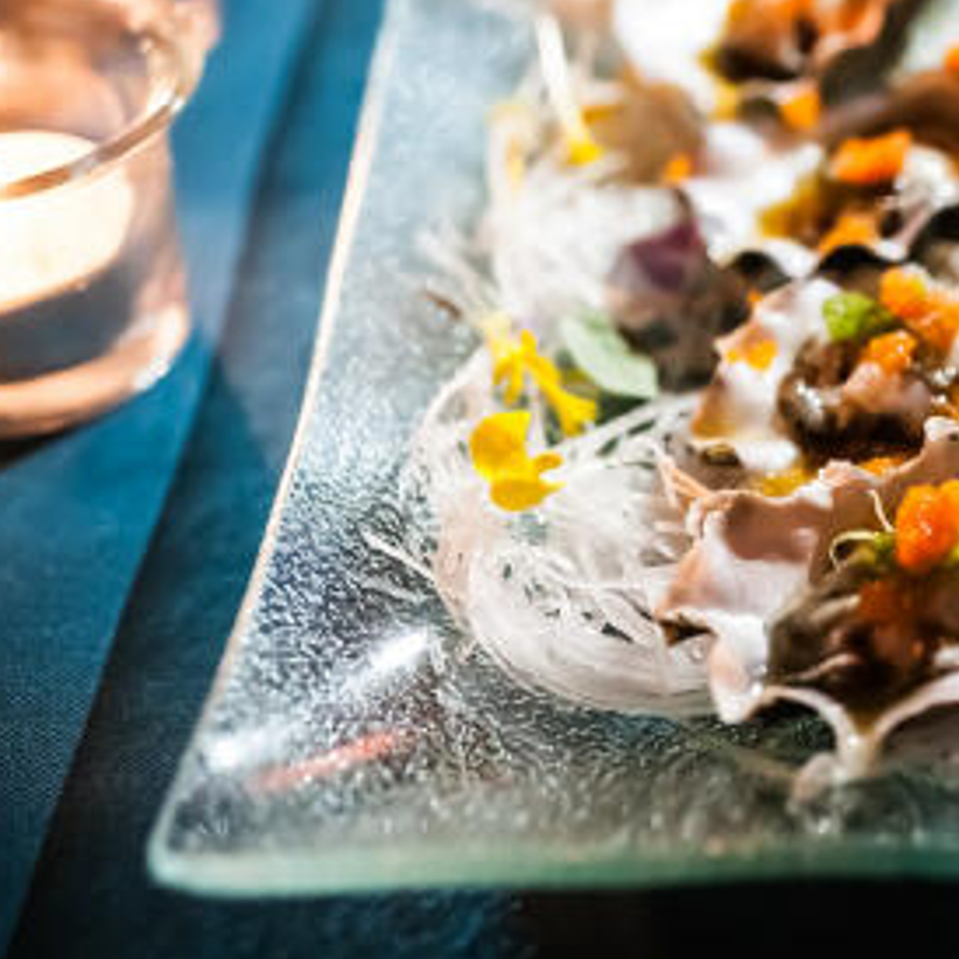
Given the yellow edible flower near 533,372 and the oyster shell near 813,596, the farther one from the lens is the yellow edible flower.
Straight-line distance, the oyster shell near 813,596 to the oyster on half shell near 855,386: 0.039 m.
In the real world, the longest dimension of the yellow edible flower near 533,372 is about 0.021 m.
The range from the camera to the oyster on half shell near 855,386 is 0.350 m.
